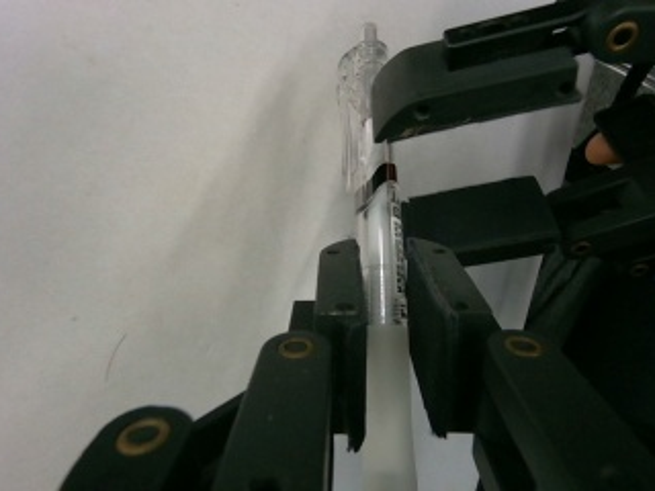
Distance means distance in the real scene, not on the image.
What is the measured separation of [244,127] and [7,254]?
0.087 metres

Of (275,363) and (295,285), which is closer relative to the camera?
(275,363)

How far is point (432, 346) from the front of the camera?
76mm

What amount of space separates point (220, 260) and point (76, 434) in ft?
0.215

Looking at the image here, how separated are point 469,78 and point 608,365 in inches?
7.39

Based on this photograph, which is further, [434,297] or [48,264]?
[48,264]

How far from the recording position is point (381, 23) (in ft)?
0.622

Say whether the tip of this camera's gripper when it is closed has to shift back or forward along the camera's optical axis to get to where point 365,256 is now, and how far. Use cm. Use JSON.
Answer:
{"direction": "back", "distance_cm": 2.0}

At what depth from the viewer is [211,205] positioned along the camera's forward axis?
0.157 m

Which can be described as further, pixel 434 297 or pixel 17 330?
pixel 17 330

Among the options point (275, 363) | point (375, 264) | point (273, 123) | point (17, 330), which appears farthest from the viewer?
point (273, 123)

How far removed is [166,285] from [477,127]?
13.7 cm

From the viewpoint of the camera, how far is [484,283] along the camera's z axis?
0.546 ft

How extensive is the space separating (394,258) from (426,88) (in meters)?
0.035

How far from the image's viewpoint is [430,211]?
113 millimetres

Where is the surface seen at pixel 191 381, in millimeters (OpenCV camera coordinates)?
(-43, 43, 141)

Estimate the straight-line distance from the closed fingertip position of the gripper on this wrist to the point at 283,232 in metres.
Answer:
0.056

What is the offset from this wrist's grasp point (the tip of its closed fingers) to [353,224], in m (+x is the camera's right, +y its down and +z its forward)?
(-0.005, -0.015, 0.051)

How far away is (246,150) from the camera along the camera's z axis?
16.4 cm

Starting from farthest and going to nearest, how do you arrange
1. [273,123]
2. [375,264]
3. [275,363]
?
[273,123]
[375,264]
[275,363]

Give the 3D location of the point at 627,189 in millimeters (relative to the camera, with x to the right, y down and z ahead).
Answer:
(81, -15, 116)

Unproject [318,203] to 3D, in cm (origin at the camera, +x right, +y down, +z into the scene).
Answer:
(-0.3, -1.5, 16.4)

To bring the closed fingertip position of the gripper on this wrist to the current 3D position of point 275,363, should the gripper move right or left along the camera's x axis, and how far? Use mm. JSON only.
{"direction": "left", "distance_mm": 22}

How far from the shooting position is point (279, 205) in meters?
0.161

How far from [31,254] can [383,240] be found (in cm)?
11.6

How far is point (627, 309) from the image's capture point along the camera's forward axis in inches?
8.62

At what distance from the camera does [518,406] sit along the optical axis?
0.183ft
